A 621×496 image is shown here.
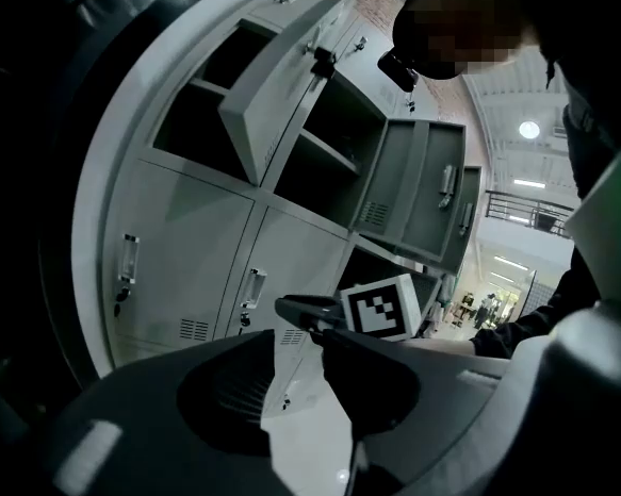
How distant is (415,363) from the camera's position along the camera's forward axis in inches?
1.75

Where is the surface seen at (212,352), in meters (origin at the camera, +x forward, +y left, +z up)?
(0.051, 0.039, -0.042)

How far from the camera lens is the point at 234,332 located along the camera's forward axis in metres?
0.382

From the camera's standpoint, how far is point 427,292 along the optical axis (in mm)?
389

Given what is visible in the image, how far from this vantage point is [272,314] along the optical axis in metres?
0.423

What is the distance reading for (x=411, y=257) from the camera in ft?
1.752

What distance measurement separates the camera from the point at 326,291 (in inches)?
19.15

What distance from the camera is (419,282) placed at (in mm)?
426

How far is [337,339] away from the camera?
0.083m

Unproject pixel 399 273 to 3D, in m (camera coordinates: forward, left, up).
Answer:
(0.541, -0.325, -0.088)

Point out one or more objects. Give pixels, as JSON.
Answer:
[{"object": "bank", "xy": [414, 192]}]
